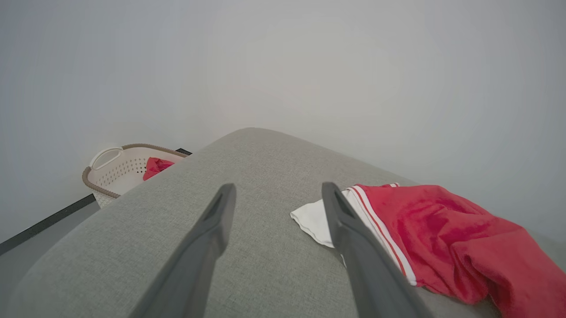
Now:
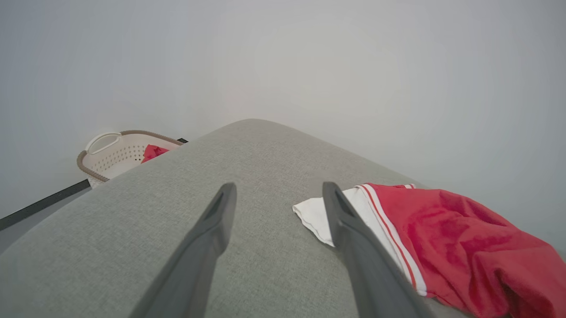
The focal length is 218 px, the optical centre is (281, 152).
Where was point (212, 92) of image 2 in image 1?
[208, 102]
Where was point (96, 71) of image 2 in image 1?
[96, 90]
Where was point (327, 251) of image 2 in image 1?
[325, 251]
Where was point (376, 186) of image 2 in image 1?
[365, 187]
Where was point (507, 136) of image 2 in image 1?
[491, 131]
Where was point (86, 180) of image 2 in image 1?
[90, 195]
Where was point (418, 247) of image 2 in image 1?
[407, 241]
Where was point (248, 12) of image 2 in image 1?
[240, 26]
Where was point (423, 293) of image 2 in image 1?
[414, 283]
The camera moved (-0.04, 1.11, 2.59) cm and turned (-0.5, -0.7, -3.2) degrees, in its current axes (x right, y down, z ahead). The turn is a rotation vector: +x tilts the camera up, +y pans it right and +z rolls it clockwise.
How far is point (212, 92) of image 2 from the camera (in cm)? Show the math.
Same point in image 1: (208, 102)
Lens distortion: small
Without the rotation = (208, 102) rotated by (0.5, 0.7, 3.2) degrees = (214, 96)
Disparity in y = 96 - 92 = 4 px, too small to triangulate
Depth by eye: about 73.8 cm
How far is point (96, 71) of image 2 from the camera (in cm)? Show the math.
Same point in image 1: (96, 90)
Lens distortion: too large to triangulate
Depth by eye: about 52.6 cm
